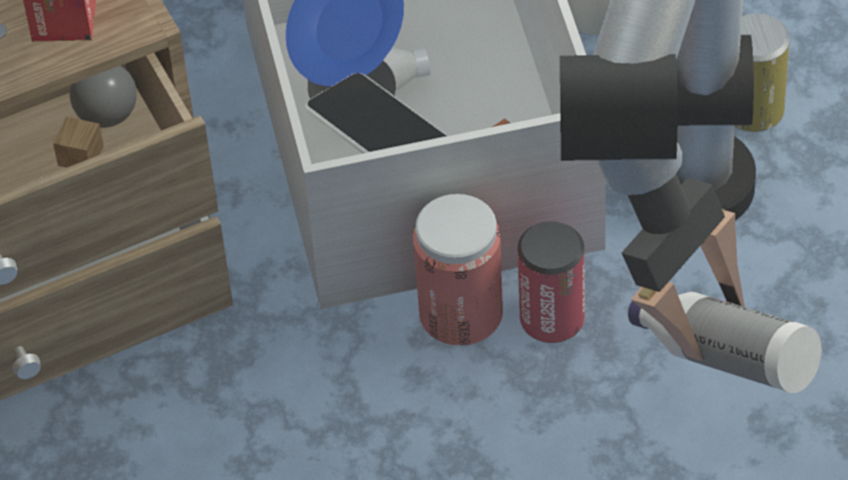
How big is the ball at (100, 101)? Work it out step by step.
True size ≈ 6.4 cm
Edge pixels: (75, 112), (135, 88)
Size in pixels = √((135 − 75)² + (112 − 88)²) = 65 px
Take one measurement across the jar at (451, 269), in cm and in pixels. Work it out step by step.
True size ≈ 8.3 cm
Edge pixels: (416, 272), (500, 267)
Size in pixels = √((500 − 416)² + (272 − 267)²) = 84 px
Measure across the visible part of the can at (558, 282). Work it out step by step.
True size ≈ 6.5 cm
Edge pixels: (518, 282), (584, 282)
Size in pixels = 584 − 518 = 66 px
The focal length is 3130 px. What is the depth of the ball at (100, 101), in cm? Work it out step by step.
Depth = focal length × true size / size in pixels = 3130 × 6.4 / 65 = 308.2 cm
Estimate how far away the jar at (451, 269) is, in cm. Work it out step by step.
Depth = focal length × true size / size in pixels = 3130 × 8.3 / 84 = 309.3 cm
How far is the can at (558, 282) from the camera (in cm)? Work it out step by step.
Depth = focal length × true size / size in pixels = 3130 × 6.5 / 66 = 308.3 cm
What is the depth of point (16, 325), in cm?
304.3
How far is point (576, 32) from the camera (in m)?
3.113
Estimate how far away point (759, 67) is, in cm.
322.1
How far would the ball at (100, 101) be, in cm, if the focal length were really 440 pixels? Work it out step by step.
Depth = focal length × true size / size in pixels = 440 × 6.4 / 65 = 43.3 cm
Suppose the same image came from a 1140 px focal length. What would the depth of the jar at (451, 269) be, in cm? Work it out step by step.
Depth = focal length × true size / size in pixels = 1140 × 8.3 / 84 = 112.6 cm
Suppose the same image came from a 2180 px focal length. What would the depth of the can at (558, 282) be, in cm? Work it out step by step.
Depth = focal length × true size / size in pixels = 2180 × 6.5 / 66 = 214.7 cm
